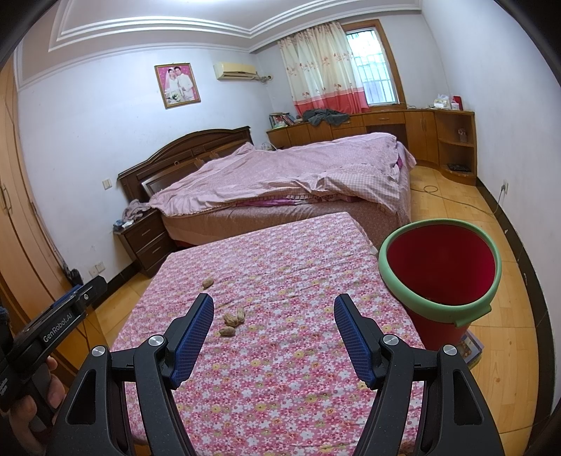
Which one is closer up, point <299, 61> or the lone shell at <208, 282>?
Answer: the lone shell at <208, 282>
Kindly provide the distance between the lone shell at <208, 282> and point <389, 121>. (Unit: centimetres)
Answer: 306.8 centimetres
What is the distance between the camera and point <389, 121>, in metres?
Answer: 2.341 metres
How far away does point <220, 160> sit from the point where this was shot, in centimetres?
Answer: 234.7 centimetres
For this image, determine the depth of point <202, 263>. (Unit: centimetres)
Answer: 54.9 centimetres
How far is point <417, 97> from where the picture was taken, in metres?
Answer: 2.123 metres
